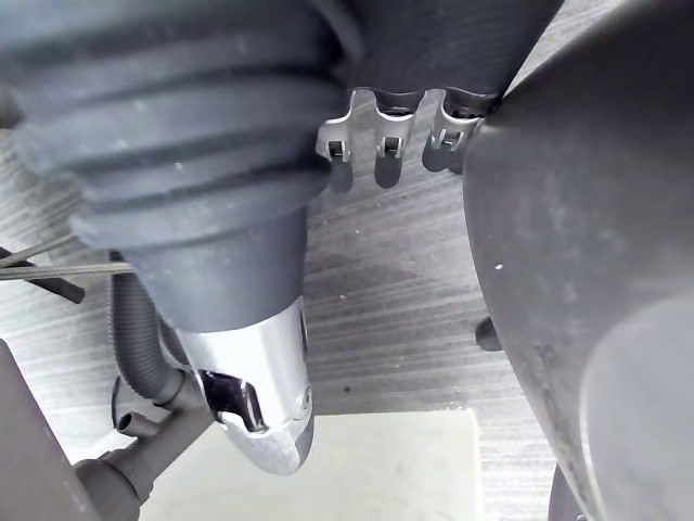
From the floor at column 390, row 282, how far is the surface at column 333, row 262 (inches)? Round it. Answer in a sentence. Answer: In the real scene, the floor at column 390, row 282 and the surface at column 333, row 262 are separated by 5 inches, point to point.
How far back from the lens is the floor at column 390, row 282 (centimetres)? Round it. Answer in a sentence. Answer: The depth of the floor at column 390, row 282 is 61 centimetres.
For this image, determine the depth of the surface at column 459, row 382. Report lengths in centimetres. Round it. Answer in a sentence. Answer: The camera sees the surface at column 459, row 382 at a depth of 61 centimetres.
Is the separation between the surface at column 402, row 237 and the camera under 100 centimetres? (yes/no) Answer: Yes.
